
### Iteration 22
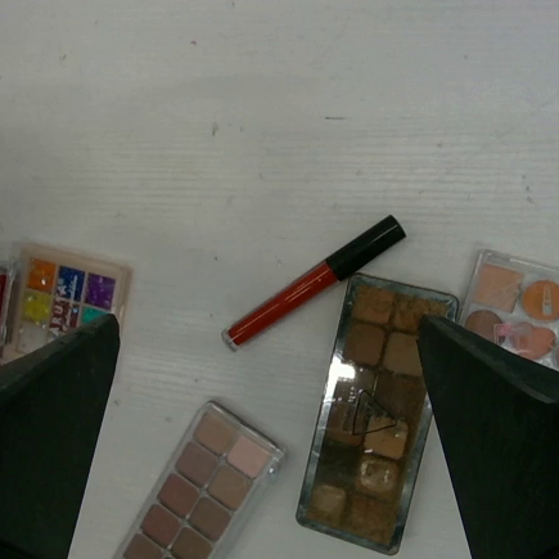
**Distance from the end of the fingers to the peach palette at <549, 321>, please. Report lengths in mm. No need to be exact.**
148 mm.


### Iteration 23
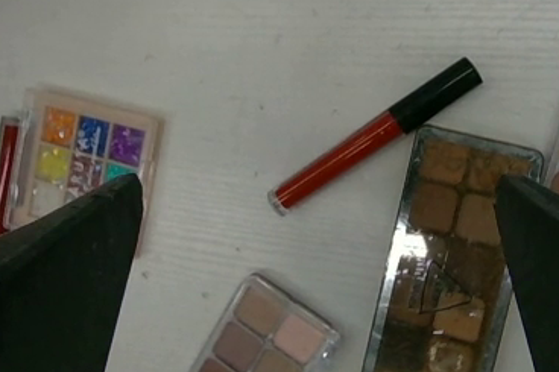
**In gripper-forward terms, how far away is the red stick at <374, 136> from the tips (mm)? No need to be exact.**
75 mm.

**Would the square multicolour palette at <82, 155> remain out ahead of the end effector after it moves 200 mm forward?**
No.


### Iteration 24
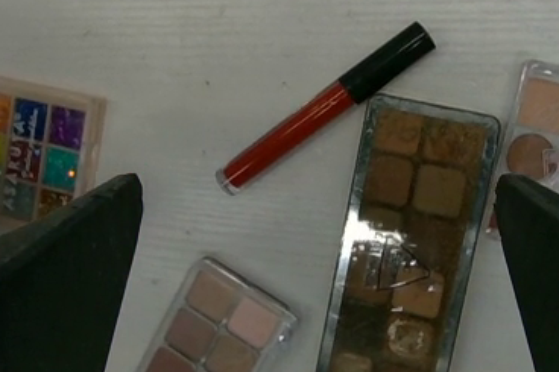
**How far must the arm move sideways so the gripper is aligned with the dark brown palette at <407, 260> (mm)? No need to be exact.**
36 mm to the right.

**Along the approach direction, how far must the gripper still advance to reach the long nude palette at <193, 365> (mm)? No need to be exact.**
6 mm.


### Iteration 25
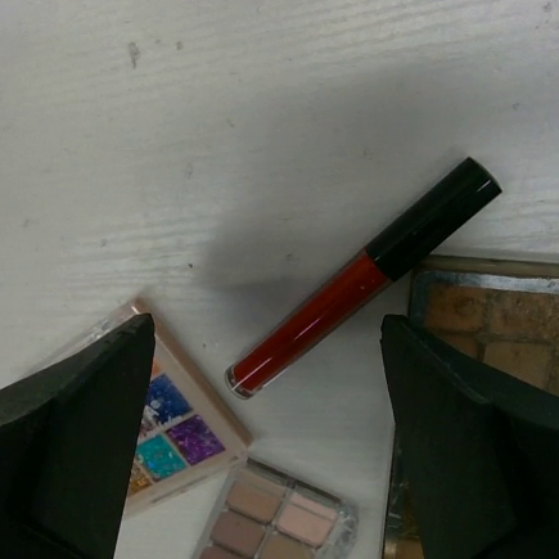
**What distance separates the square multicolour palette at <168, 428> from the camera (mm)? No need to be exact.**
189 mm.

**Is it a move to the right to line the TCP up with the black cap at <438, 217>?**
Yes.

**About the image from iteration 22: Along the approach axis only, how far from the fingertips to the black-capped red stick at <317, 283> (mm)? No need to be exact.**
71 mm.

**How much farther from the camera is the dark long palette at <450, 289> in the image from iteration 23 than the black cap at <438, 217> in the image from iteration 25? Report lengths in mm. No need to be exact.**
110 mm.

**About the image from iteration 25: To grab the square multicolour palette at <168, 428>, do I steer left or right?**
Left.

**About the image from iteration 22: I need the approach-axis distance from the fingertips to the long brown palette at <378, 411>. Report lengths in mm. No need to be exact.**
23 mm.

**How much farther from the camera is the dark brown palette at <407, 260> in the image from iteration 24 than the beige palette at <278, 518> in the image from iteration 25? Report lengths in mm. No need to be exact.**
48 mm.

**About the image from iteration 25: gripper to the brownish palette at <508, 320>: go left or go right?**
Right.

